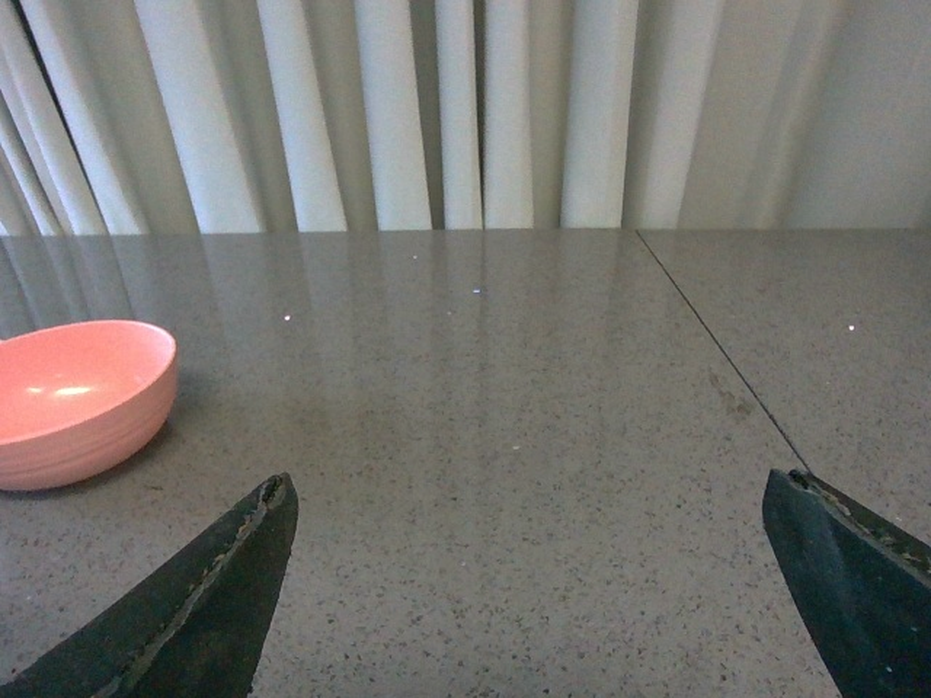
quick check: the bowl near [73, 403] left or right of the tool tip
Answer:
left
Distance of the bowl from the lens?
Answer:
0.381 metres
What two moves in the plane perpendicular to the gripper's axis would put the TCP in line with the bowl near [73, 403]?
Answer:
left: 0.270 metres, down: 0.149 metres
